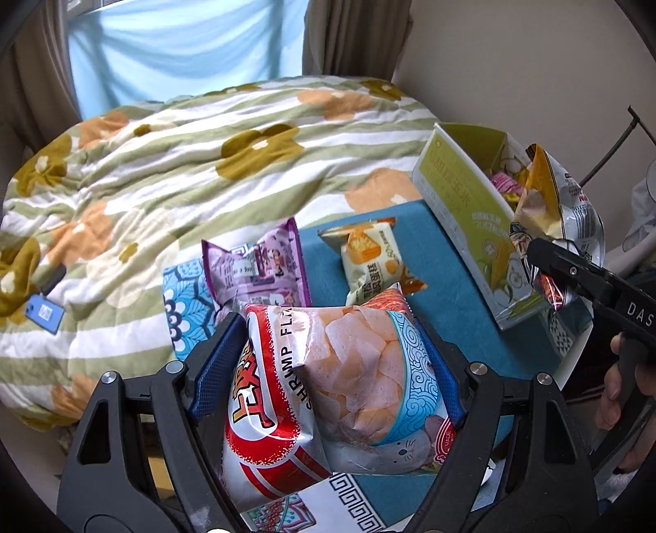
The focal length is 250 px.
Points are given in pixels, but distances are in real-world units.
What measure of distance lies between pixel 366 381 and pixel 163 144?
813mm

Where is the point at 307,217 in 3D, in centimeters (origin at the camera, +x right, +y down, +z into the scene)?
(-4.5, -7.3, 54.5)

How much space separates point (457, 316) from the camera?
29.7 cm

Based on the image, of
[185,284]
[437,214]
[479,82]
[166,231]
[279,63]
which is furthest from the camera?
[279,63]

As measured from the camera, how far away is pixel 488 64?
0.660 metres

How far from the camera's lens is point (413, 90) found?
1099 mm

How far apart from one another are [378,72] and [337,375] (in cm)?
155.5

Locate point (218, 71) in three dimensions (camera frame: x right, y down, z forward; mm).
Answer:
(-545, -896, 935)

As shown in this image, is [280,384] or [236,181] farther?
[236,181]

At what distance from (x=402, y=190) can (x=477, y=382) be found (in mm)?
646

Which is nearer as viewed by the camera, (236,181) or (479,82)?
(236,181)

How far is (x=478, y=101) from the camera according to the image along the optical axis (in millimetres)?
801

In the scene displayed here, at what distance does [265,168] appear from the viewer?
60.4cm

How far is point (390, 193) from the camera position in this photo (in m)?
0.639

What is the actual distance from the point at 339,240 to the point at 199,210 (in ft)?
1.353

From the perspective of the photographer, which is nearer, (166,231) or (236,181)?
(166,231)

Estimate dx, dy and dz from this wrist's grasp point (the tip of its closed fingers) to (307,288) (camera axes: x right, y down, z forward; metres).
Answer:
(-0.020, 0.001, 0.112)

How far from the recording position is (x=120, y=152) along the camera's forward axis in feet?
1.814

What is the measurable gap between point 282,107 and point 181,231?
1.771 feet

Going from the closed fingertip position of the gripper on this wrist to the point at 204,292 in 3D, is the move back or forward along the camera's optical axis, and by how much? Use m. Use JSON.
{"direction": "forward", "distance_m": 0.140}

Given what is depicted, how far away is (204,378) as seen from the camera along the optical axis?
0.220ft

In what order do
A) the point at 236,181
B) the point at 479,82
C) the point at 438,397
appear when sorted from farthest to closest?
the point at 479,82, the point at 236,181, the point at 438,397

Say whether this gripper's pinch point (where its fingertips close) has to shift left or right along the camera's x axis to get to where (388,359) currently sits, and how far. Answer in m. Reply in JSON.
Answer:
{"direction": "right", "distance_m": 0.022}

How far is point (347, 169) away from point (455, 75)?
81.2cm

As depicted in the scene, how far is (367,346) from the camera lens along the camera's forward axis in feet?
0.284

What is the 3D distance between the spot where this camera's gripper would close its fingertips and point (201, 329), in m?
0.192

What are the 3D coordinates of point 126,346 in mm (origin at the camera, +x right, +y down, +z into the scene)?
(-414, 195, 366)
